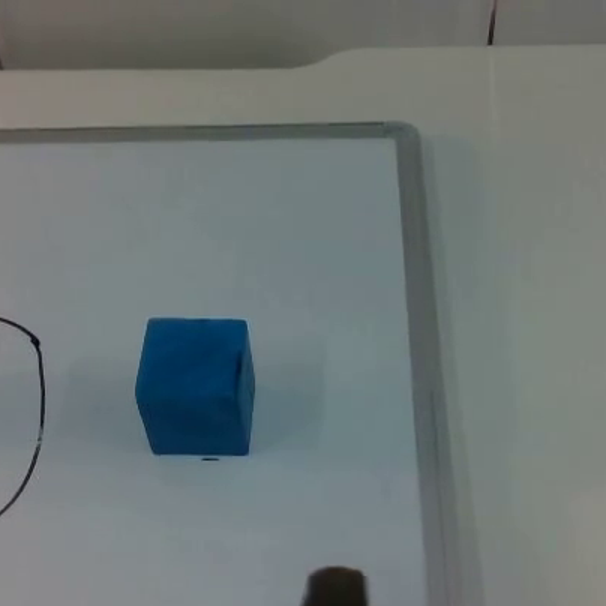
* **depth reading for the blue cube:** 41.6 centimeters
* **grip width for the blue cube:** 5.8 centimeters
